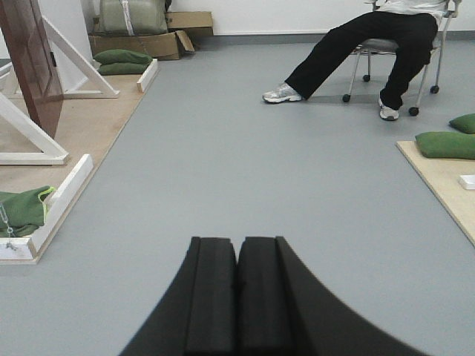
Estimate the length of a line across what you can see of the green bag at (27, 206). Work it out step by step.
Actual size ≈ 16.3 cm
Opposite edges: (27, 190), (27, 234)
Apparent size = 234 − 190 = 44 px
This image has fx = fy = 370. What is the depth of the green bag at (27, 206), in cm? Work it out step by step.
Depth = focal length × actual size ÷ apparent size = 370 × 16.3 ÷ 44 = 137.1 cm
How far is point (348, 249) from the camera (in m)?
1.371
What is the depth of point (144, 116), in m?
2.465
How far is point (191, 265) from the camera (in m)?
0.119
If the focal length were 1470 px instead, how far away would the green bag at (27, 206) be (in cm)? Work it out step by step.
Depth = focal length × actual size ÷ apparent size = 1470 × 16.3 ÷ 44 = 544.6 cm
